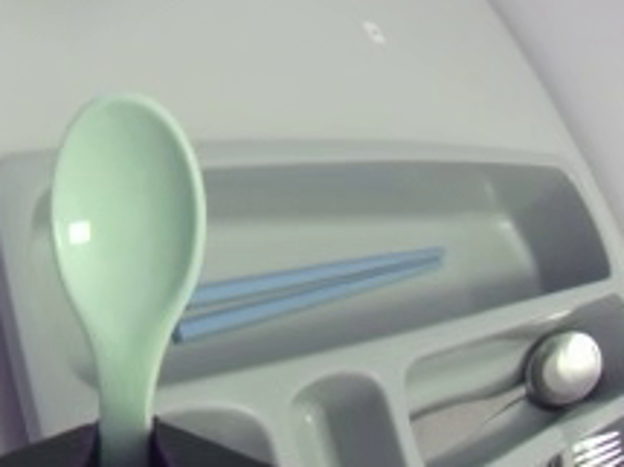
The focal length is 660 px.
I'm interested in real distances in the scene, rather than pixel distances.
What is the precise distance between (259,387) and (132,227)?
11.5 centimetres

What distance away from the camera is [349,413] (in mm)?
236

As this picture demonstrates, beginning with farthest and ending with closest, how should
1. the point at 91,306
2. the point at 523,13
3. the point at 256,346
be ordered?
the point at 523,13
the point at 256,346
the point at 91,306

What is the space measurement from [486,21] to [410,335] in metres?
0.473

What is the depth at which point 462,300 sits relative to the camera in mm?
363

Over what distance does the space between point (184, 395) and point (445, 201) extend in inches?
8.67

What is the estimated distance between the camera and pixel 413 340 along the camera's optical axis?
247 mm

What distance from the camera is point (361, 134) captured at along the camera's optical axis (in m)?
0.379

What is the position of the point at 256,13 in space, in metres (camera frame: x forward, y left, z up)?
(0.379, 0.028, 0.131)

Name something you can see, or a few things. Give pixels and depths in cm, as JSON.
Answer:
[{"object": "metal spoon", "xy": [567, 366], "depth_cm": 36.7}, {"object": "pale green spoon", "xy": [126, 236], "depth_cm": 9.7}]

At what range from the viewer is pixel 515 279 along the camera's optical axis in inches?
16.12

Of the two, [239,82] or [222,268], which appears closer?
[222,268]

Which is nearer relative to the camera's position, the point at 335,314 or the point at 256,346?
the point at 256,346

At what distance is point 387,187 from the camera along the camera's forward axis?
314 mm

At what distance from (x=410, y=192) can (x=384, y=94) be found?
11.2cm

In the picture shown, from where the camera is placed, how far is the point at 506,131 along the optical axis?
0.514 m

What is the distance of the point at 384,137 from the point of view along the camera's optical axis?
39.3 centimetres

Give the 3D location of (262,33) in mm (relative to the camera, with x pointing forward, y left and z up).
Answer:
(370, 25, 115)
